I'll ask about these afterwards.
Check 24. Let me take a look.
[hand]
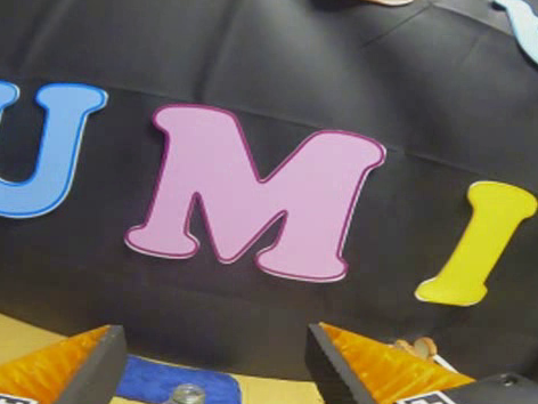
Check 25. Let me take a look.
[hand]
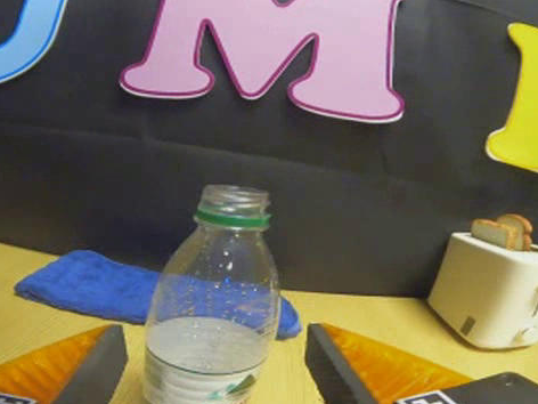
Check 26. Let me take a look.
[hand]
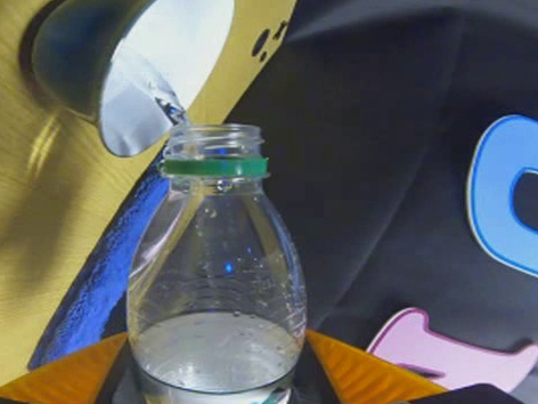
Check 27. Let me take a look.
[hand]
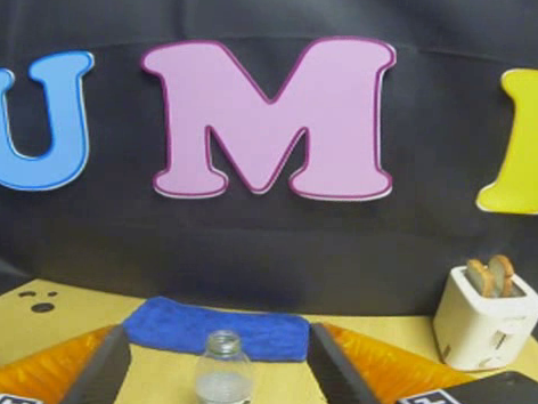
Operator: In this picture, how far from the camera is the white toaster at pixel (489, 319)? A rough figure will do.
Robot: 495 mm.
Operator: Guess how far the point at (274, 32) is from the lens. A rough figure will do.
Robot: 563 mm.
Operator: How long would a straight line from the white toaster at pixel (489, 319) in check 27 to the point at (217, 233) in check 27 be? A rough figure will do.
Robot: 501 mm.
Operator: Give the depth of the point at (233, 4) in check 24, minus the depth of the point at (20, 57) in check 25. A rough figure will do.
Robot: 177 mm.
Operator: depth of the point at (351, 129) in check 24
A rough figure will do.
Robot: 675 mm.
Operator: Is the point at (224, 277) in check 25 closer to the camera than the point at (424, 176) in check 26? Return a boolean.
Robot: True
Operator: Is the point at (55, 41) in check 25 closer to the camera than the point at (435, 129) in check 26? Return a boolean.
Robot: True
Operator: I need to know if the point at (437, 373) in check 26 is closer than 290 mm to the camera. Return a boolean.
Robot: False
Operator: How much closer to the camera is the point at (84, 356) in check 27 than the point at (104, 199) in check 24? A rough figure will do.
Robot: 511 mm.
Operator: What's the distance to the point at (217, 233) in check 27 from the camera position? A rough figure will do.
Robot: 663 mm.
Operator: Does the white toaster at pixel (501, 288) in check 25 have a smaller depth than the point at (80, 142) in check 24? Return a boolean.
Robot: True
